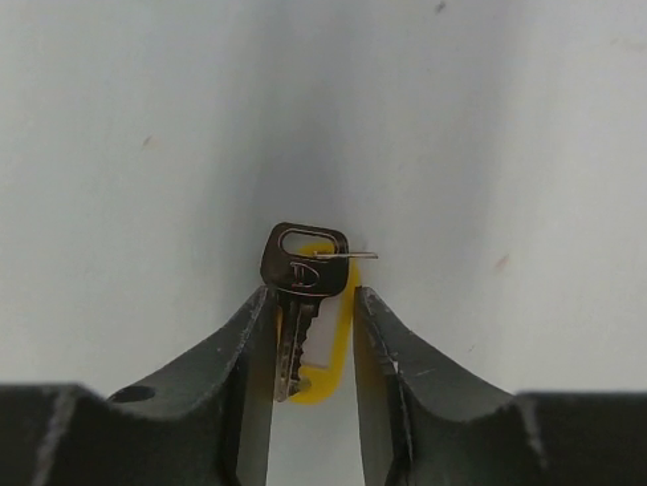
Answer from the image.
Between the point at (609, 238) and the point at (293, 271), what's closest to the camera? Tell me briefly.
The point at (293, 271) is the nearer one.

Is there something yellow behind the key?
Yes, there is.

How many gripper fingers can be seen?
Two gripper fingers can be seen.

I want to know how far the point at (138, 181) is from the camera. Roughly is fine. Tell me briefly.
0.16m.

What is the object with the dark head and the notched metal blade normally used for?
It is a key, normally used for opening and closing a lock.

